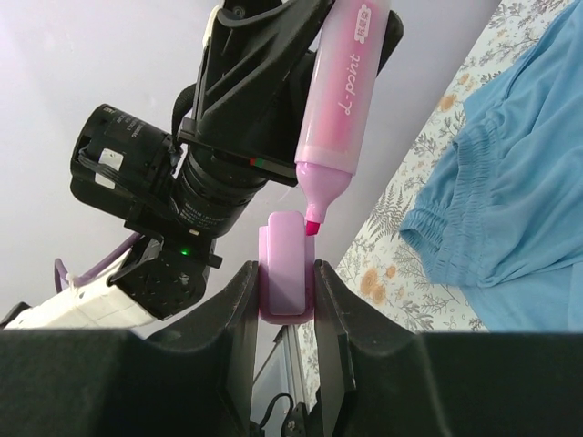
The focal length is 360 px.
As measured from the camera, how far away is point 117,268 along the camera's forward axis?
11.74 inches

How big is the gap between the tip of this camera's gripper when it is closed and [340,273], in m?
0.533

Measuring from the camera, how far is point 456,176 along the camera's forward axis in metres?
0.419

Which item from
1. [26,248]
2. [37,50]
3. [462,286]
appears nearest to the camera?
[462,286]

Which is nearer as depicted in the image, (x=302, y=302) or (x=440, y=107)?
(x=302, y=302)

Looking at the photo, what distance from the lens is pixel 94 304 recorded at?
0.300 metres

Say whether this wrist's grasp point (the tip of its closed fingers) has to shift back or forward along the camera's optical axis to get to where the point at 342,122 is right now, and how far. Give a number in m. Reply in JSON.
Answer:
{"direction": "back", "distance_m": 0.026}

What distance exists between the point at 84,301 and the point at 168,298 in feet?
0.253

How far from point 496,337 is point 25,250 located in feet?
2.713

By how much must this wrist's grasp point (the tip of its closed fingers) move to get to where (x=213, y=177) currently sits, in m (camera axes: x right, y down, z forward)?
(-0.048, -0.048, 0.078)

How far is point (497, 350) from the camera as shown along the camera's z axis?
0.109 feet

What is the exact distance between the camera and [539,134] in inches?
12.57

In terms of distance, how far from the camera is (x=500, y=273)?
329 mm

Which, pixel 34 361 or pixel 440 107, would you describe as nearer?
pixel 34 361

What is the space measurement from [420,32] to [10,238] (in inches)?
31.64

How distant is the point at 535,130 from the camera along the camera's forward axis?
1.068ft

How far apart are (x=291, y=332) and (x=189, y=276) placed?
0.542 meters

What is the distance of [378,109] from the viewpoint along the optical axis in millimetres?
610

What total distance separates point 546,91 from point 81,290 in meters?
0.473

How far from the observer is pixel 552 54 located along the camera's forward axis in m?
0.350

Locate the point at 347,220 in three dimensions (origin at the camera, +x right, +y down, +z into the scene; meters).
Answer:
(0.109, -0.003, 0.702)

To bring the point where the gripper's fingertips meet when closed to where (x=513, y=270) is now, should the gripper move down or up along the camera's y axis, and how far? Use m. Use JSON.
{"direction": "down", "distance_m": 0.024}

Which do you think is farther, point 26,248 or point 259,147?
point 26,248

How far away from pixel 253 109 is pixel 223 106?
0.043 ft

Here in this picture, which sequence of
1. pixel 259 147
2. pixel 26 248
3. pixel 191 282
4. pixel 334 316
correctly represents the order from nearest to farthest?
pixel 334 316
pixel 259 147
pixel 191 282
pixel 26 248

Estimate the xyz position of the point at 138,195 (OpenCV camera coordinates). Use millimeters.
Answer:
(-106, -19, 248)

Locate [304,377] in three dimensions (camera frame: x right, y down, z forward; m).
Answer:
(0.023, 0.280, 0.645)
